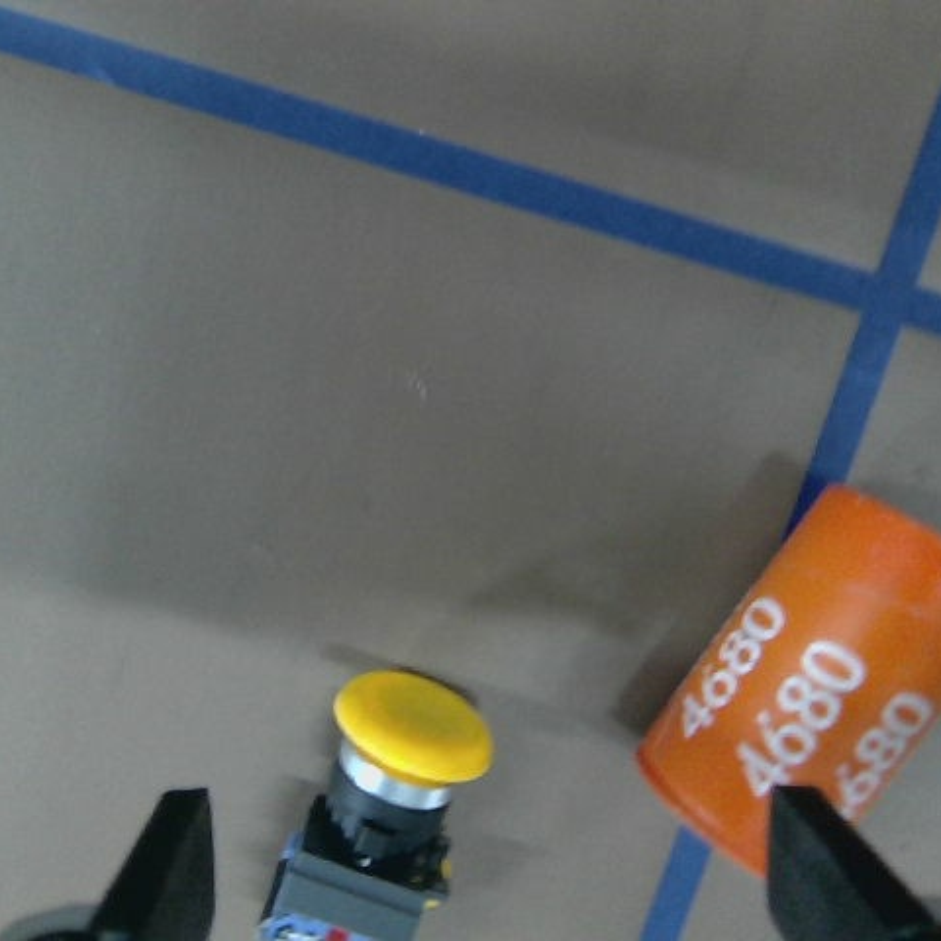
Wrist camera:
The orange cylinder must be brought in line with the gripper. Does it move left or right in the image?
Left
Which lateral direction should the end effector move to line up with the yellow cap at 408,724?
Left
Considering only up and down in the image, which one takes the gripper away from the orange cylinder?
Down
